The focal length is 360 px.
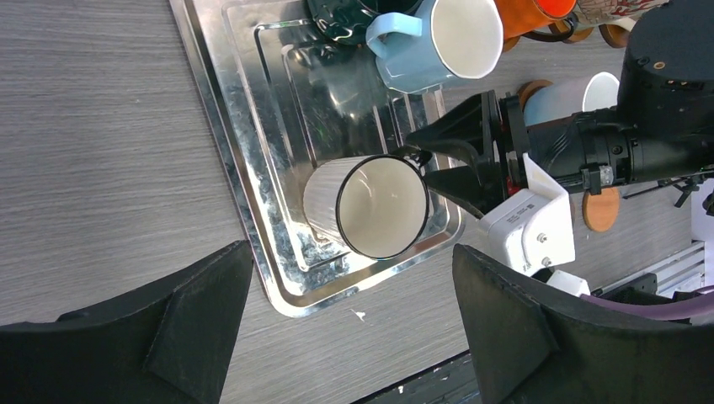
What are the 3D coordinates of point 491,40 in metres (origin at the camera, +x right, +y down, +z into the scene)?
(0.123, -0.149, 0.329)

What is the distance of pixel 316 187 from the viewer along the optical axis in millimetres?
345

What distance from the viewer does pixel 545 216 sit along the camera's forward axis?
197mm

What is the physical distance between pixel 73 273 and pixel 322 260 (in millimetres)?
215

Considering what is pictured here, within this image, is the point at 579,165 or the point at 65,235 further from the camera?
the point at 65,235

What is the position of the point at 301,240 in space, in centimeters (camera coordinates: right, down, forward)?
(-5.7, 3.7, 37.4)

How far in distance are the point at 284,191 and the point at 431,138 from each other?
152mm

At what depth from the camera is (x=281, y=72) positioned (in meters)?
0.354

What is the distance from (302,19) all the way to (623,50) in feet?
1.842

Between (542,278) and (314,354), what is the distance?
26.6 centimetres

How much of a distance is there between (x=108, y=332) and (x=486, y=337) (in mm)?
96

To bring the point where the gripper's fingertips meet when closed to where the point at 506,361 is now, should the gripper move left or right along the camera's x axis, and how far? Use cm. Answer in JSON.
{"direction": "right", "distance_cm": 4.2}

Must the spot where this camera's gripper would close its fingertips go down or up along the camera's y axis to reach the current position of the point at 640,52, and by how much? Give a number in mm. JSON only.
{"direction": "up", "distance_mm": 94}

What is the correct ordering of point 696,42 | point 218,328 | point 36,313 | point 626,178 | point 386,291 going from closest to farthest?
point 218,328
point 696,42
point 626,178
point 36,313
point 386,291

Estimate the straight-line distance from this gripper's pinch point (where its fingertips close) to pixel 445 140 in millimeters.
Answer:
175

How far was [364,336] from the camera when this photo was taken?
418mm

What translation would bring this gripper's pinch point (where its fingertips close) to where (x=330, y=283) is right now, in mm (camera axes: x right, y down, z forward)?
(-26, 67, 242)

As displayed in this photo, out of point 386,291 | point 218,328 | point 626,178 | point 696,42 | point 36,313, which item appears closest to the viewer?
point 218,328

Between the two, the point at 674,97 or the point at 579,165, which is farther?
the point at 579,165

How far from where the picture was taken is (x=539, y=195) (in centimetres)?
21.3

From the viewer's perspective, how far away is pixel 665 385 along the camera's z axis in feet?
0.166

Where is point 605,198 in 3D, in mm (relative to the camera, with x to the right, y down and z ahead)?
(414, -10, 599)

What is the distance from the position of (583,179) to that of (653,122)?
52 mm

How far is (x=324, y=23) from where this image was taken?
0.345m

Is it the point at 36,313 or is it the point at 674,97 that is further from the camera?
the point at 36,313

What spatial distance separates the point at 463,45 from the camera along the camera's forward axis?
1.120ft

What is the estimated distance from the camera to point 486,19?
0.326 m
